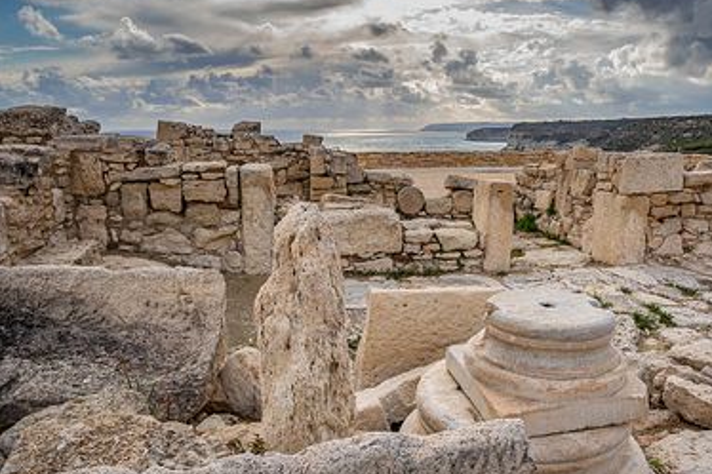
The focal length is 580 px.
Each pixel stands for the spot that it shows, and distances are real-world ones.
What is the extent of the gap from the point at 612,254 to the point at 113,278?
5795 mm

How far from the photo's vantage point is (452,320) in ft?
11.7

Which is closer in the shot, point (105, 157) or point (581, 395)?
point (581, 395)

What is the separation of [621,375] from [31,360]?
105 inches

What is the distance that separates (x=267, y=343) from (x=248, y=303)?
146 inches

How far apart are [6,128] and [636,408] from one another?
39.9ft

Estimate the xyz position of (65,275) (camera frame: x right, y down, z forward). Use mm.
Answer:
(-1449, 204, 3113)

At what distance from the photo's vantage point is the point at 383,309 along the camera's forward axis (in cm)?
359

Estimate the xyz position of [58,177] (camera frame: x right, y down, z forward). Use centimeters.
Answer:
(-307, -59, 655)

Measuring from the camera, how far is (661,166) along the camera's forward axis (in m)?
6.76

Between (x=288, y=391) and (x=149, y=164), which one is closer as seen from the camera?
(x=288, y=391)

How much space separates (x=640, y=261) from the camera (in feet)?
22.6

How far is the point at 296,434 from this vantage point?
6.69ft

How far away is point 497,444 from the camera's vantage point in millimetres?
1395

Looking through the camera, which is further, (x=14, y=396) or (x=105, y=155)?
(x=105, y=155)

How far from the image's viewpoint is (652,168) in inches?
265

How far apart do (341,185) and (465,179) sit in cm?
188

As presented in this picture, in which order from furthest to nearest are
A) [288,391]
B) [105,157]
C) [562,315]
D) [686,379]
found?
1. [105,157]
2. [686,379]
3. [562,315]
4. [288,391]

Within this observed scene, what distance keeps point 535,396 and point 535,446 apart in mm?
200

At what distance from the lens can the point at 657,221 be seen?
6971 millimetres

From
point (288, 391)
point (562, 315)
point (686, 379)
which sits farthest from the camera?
point (686, 379)

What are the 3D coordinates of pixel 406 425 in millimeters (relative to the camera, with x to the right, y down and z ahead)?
(248, 921, 2769)

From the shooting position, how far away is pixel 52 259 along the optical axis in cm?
559
